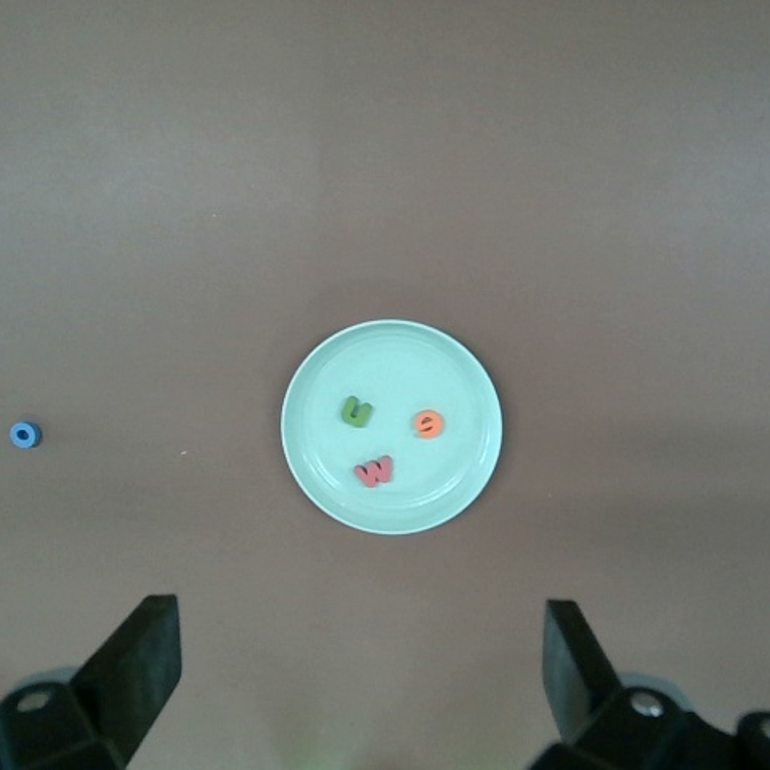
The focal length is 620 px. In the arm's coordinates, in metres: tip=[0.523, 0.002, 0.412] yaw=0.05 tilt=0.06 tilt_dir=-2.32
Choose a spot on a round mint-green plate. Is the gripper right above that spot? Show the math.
Round mint-green plate: pixel (401, 368)
Spot straight below the gripper: (411, 381)
Gap right in the picture ≈ -0.008 m
Gap up in the picture ≈ 0.012 m
Picture right, in the arm's axes = (cos(yaw), sin(yaw)) = (cos(0.05), sin(0.05)) = (0.999, 0.050)
Picture up, in the arm's axes = (-sin(yaw), cos(yaw)) = (-0.050, 0.999)
Move = gap right * picture right + gap up * picture up = -0.008 * (0.999, 0.050) + 0.012 * (-0.050, 0.999) = (-0.009, 0.012) m
Goal = tip + move = (0.523, 0.002) + (-0.009, 0.012) = (0.514, 0.014) m
Distance to move = sqrt((-0.009)^2 + 0.012^2) = 0.015 m
Lined up (within 0.02 m)? 0.015 < 0.02, so yes
